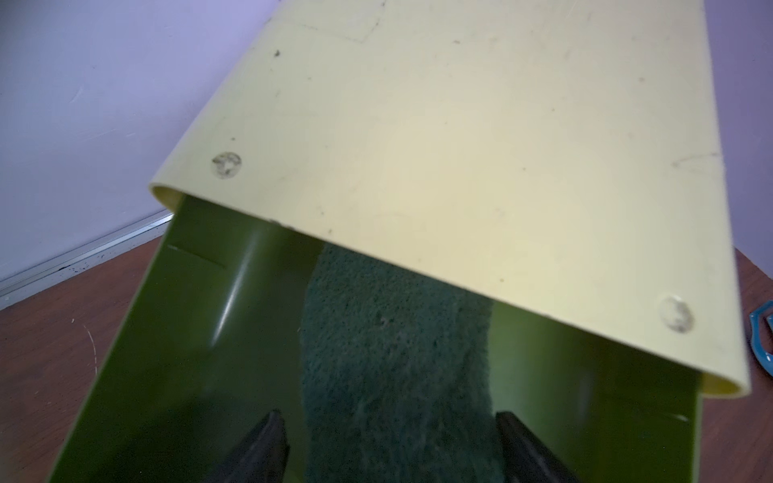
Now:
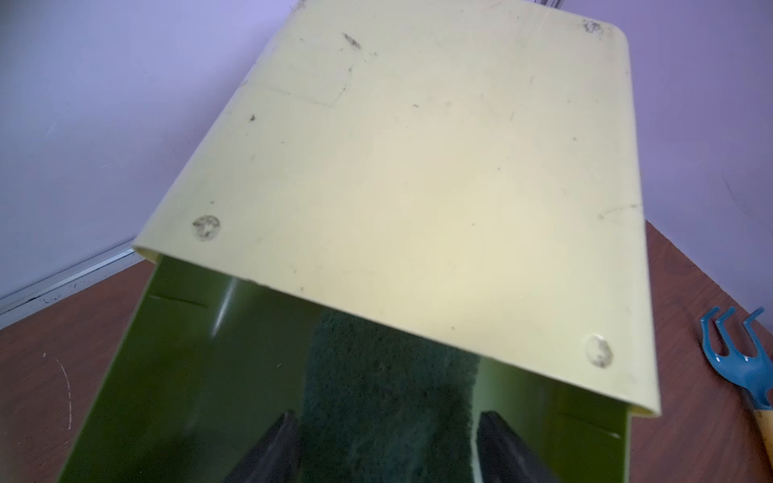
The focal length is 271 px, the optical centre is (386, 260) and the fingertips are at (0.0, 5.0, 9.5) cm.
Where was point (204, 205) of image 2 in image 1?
[224, 142]
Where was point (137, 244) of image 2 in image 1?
[155, 182]
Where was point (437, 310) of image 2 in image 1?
[481, 260]
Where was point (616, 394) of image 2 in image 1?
[699, 364]
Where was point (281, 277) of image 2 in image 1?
[307, 219]
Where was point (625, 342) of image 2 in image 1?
[709, 305]
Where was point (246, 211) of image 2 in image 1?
[274, 149]
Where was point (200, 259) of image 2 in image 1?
[220, 198]
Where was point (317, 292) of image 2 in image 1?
[346, 235]
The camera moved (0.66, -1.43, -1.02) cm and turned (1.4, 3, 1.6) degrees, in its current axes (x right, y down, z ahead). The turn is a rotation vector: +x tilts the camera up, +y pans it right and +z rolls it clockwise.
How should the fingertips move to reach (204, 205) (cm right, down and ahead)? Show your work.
In image 1: (224, 142)
Lens distortion: small
Without the rotation = (224, 142) rotated by (-1.4, -3, -1.6) degrees = (203, 151)
Disparity in y = 151 - 205 = -54 px
Pixels from centre = 151 - 260 = -109 px
Depth = (focal length × move down - pixels from centre × move ahead) / disparity = (271 × (-1.43) - (-109) × (-1.02)) / (-54) = (-387.53 - 111.18) / (-54) = -498.71 / (-54) = 9.2 cm
Right of the camera = (x - centre x) × depth / focal length = (204 - 386) × 9.2 / 271 = -6.2 cm
Down from the camera = (y - centre y) × depth / focal length = (205 - 260) × 9.2 / 271 = -1.9 cm
From the fingertips = (right, down, depth) - fingertips = (-6.2, -1.9, 9.2) - (0.0, 5.0, 9.5) = (-6.2, -6.9, -0.3) cm
Is that point where the fingertips would close? no
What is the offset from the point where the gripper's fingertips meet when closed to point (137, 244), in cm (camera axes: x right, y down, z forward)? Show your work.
In image 1: (155, 182)
Lens distortion: small
Without the rotation = (155, 182) rotated by (-1.4, -3, -1.6) degrees = (129, 192)
Disparity in y = 192 - 244 = -52 px
Pixels from centre = 192 - 260 = -68 px
Depth = (focal length × move down - pixels from centre × move ahead) / disparity = (271 × (-1.43) - (-68) × (-1.02)) / (-52) = (-387.53 - 69.36) / (-52) = -456.89 / (-52) = 8.8 cm
Right of the camera = (x - centre x) × depth / focal length = (137 - 386) × 8.8 / 271 = -8.1 cm
Down from the camera = (y - centre y) × depth / focal length = (244 - 260) × 8.8 / 271 = -0.5 cm
From the fingertips = (right, down, depth) - fingertips = (-8.1, -0.5, 8.8) - (0.0, 5.0, 9.5) = (-8.1, -5.5, -0.7) cm
Is that point where the fingertips would close? no
